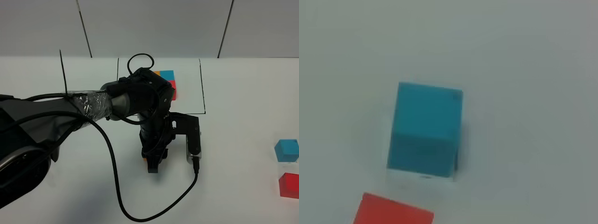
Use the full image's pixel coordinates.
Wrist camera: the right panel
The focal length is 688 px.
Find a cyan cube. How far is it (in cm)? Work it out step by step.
Pixel: (427, 127)
Opposite edges: (421, 173), (432, 86)
Apparent span = √((432 − 421)² + (173 − 86)²) = 88 px
True span ≈ 5.5 cm
Depth = focal length × true span ÷ apparent span = 688 × 5.5 ÷ 88 = 43.0 cm
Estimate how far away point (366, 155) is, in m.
0.44
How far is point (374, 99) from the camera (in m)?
0.47
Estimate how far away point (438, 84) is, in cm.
48.8
